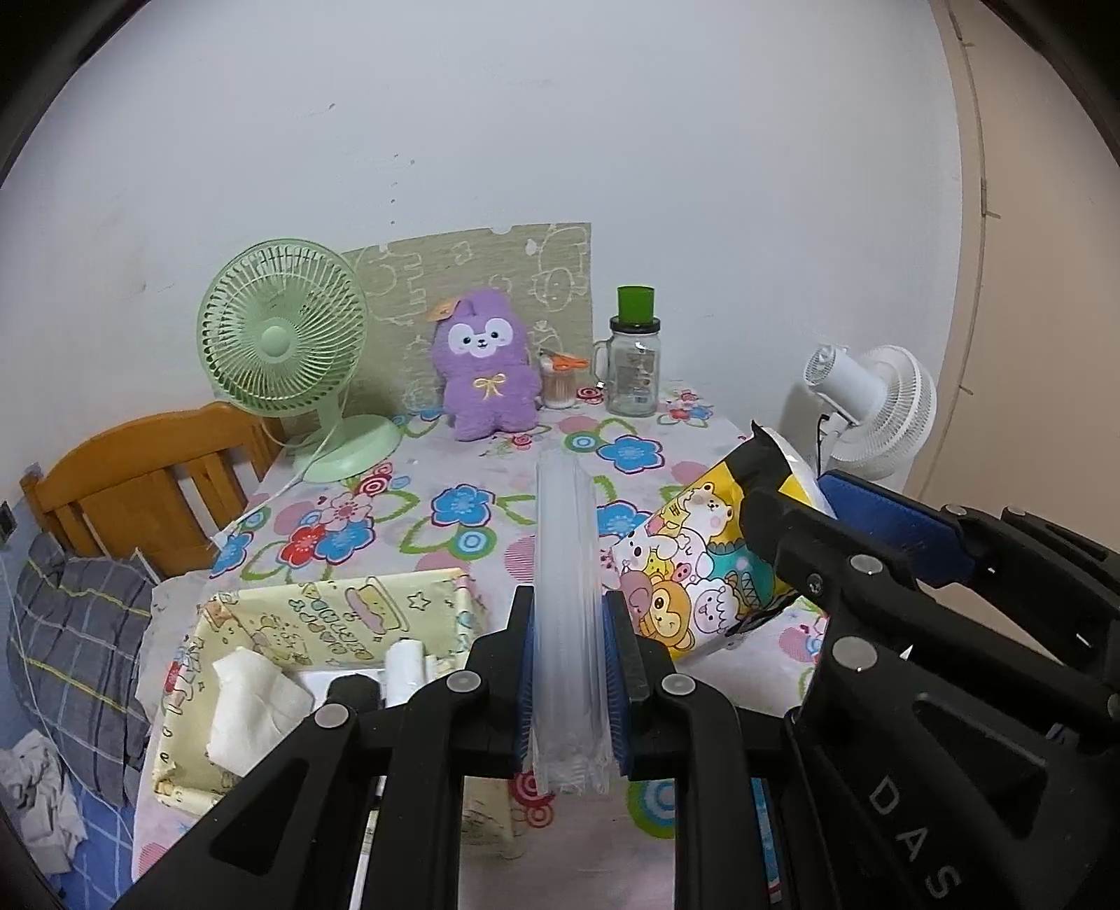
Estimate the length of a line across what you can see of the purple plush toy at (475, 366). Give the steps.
Actual span ≈ 12.6 cm
Edge pixels: (440, 375), (526, 354)
Span in pixels = √((526 − 440)² + (375 − 354)²) = 89 px
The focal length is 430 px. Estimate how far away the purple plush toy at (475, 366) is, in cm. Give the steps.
Distance from the camera = focal length × actual span ÷ span in pixels = 430 × 12.6 ÷ 89 = 60.9 cm
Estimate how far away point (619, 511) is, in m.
0.45
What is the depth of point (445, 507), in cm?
46.6
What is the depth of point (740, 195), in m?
0.59
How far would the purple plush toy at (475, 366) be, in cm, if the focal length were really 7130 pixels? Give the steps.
Distance from the camera = focal length × actual span ÷ span in pixels = 7130 × 12.6 ÷ 89 = 1009.4 cm
